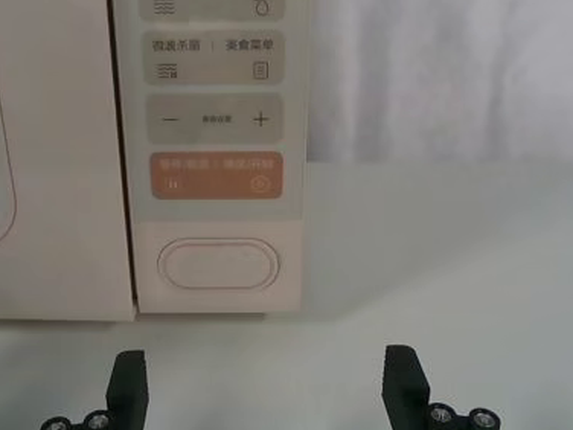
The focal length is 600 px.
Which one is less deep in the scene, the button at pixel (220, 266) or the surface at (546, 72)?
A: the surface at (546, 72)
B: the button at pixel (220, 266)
B

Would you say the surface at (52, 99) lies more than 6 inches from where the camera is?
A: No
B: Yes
B

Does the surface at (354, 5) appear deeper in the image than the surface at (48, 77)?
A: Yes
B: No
A

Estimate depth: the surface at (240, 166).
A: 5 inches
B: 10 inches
B

